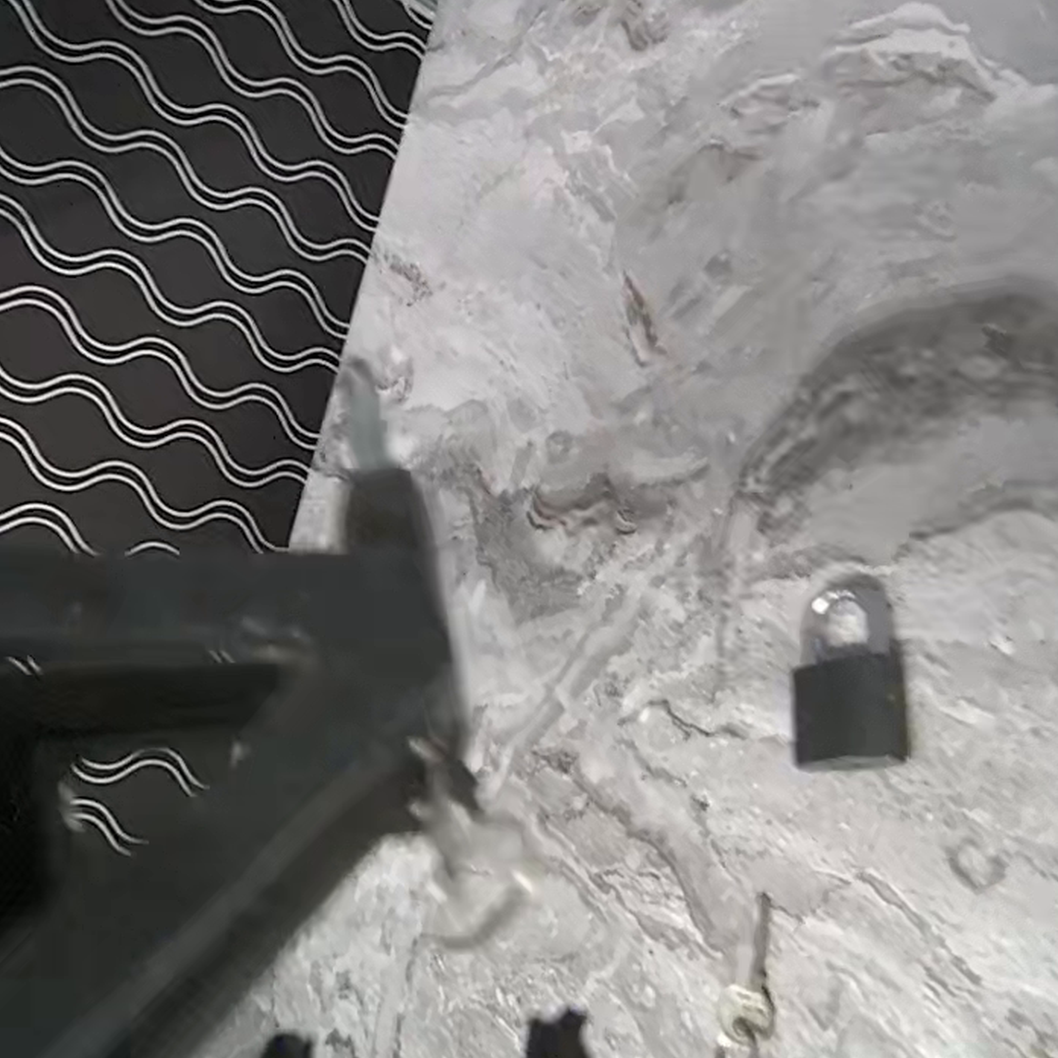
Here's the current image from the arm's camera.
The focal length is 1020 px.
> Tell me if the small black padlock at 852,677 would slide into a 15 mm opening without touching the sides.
nope
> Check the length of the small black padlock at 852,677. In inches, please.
Roughly 2.2 in.
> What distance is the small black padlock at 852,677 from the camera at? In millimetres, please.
Looks like 292 mm.
